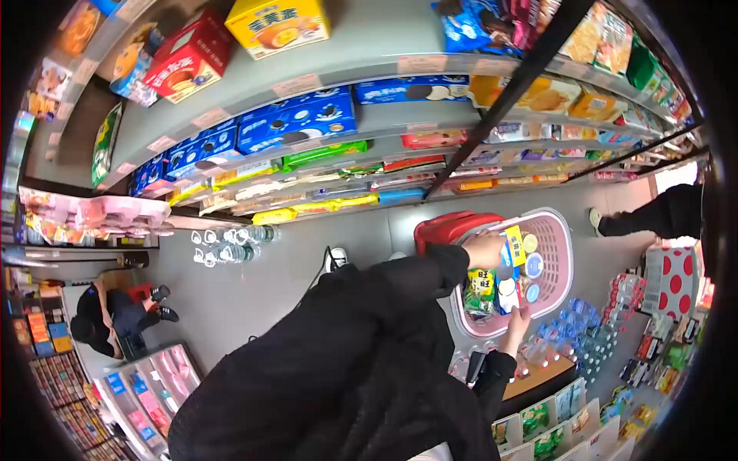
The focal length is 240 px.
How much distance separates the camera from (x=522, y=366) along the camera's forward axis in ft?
3.031

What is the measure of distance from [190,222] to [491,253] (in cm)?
144.5

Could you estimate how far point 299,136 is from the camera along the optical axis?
38.0cm

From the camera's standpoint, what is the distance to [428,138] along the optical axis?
492 mm

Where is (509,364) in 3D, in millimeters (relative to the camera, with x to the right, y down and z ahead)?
(299, 279, 341)

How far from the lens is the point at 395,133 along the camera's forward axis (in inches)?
15.90

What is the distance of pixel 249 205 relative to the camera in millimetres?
958

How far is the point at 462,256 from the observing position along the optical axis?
33.1 cm

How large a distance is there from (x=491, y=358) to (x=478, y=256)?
0.230 meters

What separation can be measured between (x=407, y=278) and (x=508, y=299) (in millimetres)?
378

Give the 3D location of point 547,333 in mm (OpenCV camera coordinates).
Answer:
(1216, 707, 1050)

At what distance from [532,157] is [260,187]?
3.176 feet

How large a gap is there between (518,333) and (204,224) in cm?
144.2

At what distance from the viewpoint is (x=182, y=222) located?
111.0 cm

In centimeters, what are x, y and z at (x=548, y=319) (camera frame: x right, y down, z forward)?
(127.7, 64.4, 113.1)

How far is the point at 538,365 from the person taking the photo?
2.857ft

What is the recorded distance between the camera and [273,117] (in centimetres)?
36.1
